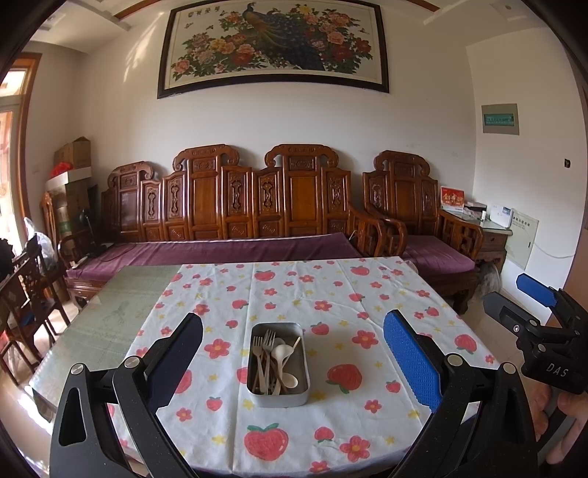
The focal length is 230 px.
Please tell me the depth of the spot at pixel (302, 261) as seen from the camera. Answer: 1.0 m.
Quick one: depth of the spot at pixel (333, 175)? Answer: 1.5 m.
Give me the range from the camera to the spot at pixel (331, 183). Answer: 1.5 m.
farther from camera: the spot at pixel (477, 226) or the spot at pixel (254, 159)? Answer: The spot at pixel (254, 159).
